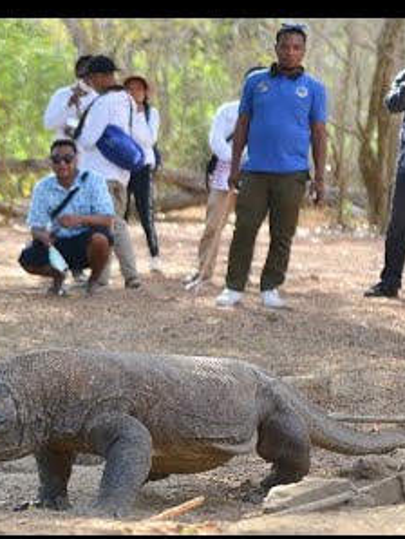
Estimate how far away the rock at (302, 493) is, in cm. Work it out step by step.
Edges: (261, 507), (352, 482)
Actual size ≈ 31.9 cm
Size in pixels = sqrt((352 - 261)^2 + (507 - 482)^2) = 94 px
Focal length ≈ 1590 px
Depth = focal length * actual size / size in pixels = 1590 * 31.9 / 94 = 539.6 cm
